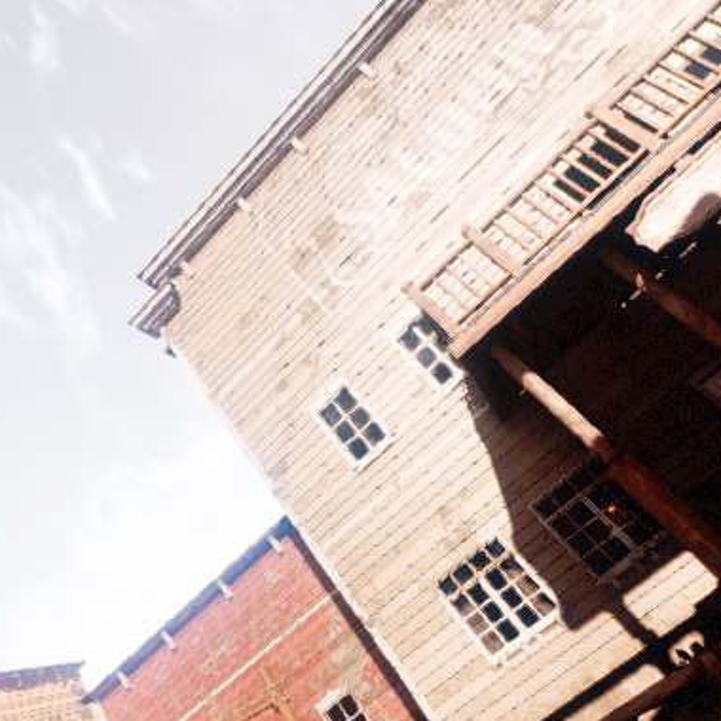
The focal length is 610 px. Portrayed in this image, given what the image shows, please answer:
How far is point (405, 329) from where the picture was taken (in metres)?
11.6

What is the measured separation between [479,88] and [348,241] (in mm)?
3641

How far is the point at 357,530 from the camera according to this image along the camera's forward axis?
34.7 ft

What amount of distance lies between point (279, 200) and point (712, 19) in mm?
8032

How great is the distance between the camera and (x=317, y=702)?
12517 millimetres

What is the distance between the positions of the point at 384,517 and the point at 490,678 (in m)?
3.03

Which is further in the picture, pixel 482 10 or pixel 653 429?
pixel 482 10

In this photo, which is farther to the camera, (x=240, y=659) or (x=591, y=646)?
(x=240, y=659)

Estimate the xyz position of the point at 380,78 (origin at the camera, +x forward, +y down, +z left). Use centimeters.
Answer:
(1374, -568, -28)

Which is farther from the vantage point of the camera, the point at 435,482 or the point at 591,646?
the point at 435,482

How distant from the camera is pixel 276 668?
1310 cm

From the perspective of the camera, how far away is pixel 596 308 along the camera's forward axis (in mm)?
9802

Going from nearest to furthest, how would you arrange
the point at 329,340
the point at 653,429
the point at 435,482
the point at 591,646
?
the point at 591,646
the point at 653,429
the point at 435,482
the point at 329,340

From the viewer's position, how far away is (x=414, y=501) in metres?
10.4

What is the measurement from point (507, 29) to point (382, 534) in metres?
9.72

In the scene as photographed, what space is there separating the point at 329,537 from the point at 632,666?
500 cm

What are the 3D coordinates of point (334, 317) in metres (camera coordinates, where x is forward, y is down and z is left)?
(12.23, -0.77, 0.57)

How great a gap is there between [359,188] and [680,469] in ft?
25.6

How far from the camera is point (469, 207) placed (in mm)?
11963

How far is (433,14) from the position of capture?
13.8m

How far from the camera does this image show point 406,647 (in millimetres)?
9599

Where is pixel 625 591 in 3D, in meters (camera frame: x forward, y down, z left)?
(8.92, 3.37, -3.76)

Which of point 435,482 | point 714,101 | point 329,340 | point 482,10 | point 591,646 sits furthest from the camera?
point 482,10
